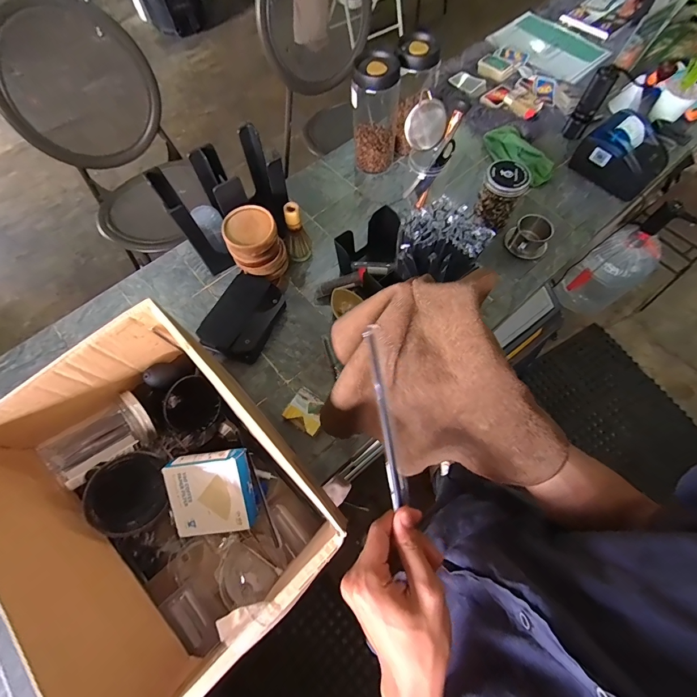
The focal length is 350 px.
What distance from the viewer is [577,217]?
0.857 m

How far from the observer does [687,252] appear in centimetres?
157.7

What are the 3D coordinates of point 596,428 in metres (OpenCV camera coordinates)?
(1.161, 0.375, 1.622)

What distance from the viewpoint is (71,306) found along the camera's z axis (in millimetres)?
2115

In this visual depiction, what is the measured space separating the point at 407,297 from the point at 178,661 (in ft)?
1.653

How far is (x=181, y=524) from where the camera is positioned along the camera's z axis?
0.516m

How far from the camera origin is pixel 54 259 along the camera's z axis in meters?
2.162

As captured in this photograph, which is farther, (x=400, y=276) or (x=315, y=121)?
(x=315, y=121)

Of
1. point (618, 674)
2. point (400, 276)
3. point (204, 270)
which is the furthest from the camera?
point (204, 270)

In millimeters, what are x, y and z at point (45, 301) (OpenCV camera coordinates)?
(-1772, -273, 2030)

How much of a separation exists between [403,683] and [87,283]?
275.3 cm

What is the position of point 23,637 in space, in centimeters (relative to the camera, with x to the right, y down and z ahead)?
(-31.1, 27.7, 33.2)

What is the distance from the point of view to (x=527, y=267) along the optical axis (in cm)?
80.7

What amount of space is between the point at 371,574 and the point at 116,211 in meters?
1.301

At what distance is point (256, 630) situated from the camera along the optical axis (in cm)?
33.4

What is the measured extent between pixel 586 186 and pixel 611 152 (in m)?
0.092

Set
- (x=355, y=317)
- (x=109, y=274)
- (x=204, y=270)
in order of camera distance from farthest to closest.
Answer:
(x=109, y=274), (x=204, y=270), (x=355, y=317)

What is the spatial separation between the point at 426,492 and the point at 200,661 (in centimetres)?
62.2

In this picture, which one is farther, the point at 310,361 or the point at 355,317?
the point at 310,361

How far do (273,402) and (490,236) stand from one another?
0.482 meters

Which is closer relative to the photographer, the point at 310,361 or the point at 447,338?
the point at 447,338

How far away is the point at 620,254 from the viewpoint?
1.486 metres

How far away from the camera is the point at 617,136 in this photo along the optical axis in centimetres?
81.9
